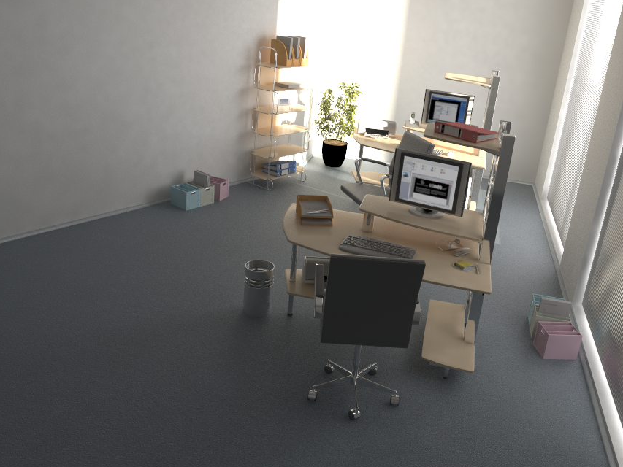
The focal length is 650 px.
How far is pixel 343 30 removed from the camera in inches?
329

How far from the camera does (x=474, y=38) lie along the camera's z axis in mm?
8006

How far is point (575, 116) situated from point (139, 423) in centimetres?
533

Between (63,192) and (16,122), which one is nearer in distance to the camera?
(16,122)

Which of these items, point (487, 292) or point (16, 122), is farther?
point (16, 122)

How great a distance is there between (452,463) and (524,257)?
3.16 metres

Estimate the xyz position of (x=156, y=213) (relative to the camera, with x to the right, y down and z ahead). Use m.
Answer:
(-1.53, -0.20, 6.44)

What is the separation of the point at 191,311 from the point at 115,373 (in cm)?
87

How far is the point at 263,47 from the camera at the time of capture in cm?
691

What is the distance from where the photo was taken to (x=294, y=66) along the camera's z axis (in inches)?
277

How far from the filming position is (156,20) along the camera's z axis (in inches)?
237

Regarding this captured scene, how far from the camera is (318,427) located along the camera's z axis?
365 centimetres

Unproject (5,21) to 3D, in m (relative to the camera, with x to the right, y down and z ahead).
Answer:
(-2.35, -1.63, 5.01)

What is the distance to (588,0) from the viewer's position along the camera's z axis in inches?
270

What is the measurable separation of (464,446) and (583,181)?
9.45 feet

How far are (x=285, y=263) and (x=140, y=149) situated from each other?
195 centimetres

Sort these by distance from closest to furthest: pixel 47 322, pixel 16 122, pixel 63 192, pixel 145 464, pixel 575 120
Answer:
pixel 145 464 → pixel 47 322 → pixel 16 122 → pixel 63 192 → pixel 575 120

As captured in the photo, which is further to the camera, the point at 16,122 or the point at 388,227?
the point at 16,122

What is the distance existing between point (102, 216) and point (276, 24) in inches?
113

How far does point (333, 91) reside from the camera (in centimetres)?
809

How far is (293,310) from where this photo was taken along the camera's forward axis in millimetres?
4851

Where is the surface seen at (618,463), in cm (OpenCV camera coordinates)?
(166, 124, 347)

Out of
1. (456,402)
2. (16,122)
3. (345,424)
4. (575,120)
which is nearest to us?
(345,424)
